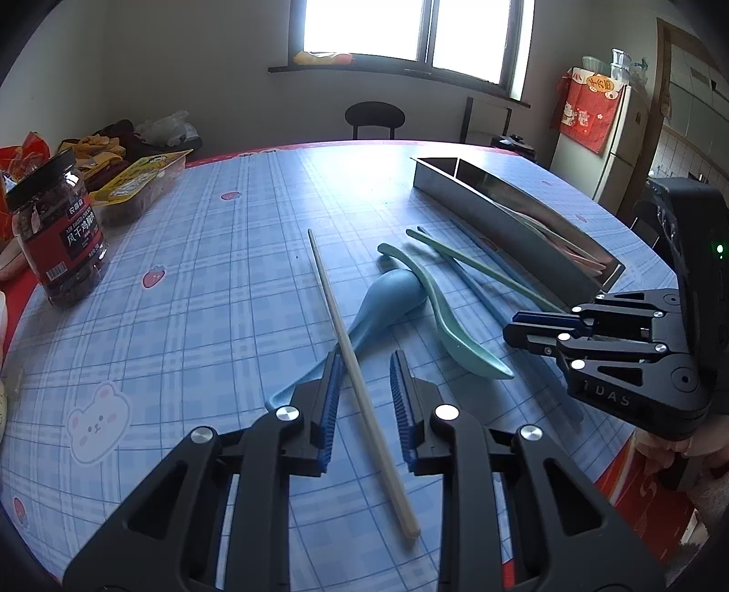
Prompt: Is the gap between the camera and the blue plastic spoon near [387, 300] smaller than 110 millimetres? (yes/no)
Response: no

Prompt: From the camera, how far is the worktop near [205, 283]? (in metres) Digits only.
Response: 0.200

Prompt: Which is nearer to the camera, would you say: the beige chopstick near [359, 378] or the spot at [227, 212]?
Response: beige chopstick near [359, 378]

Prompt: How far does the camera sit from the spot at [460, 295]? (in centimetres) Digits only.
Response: 21.1

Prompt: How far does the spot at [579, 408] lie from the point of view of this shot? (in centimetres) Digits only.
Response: 13.7

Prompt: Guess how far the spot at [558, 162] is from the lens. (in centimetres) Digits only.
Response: 145.5

